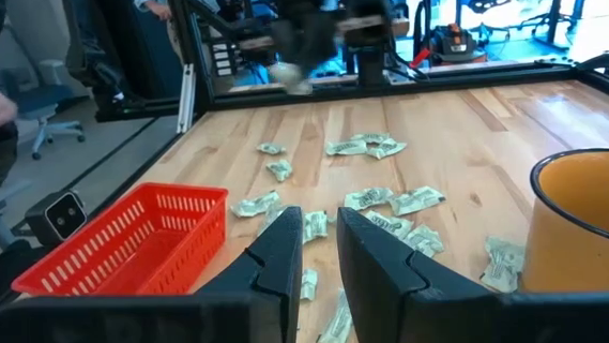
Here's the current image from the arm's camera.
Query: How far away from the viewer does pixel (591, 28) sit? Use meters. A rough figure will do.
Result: 3.28 meters.
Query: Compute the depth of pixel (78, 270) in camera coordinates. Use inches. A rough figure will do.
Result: 12 inches.
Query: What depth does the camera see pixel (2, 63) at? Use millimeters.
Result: 3165 millimeters.
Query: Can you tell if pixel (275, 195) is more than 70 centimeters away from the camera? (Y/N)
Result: N.
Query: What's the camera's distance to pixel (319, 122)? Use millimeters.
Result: 614 millimeters.
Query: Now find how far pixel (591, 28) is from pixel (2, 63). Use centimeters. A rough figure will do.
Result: 552 centimeters.
